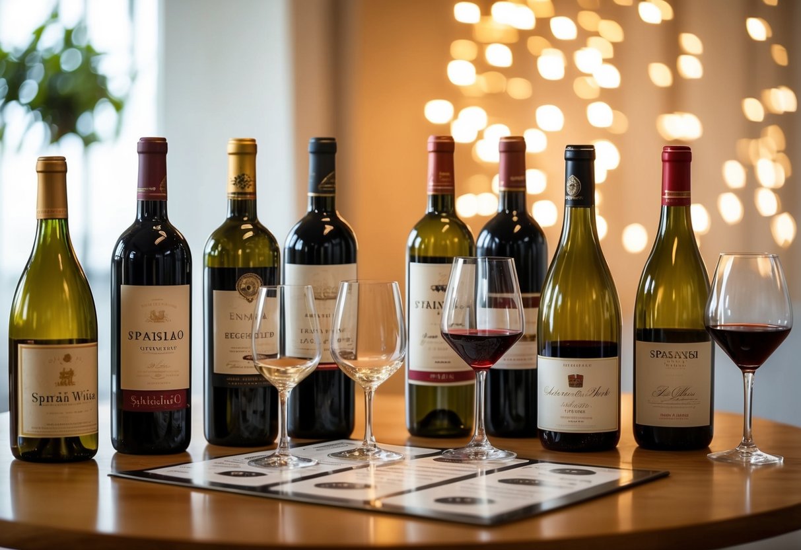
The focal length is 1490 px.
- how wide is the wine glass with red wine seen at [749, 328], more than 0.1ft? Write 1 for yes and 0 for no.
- 1
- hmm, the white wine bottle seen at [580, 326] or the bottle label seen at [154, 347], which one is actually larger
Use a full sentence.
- Physically, out of the bottle label seen at [154, 347] and the white wine bottle seen at [580, 326], the larger is the white wine bottle.
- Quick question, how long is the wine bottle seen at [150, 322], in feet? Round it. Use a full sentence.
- The length of the wine bottle seen at [150, 322] is about 1ft.
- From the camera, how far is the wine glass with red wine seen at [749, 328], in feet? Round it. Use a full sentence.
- By my estimate, the wine glass with red wine seen at [749, 328] is 5ft from the camera.
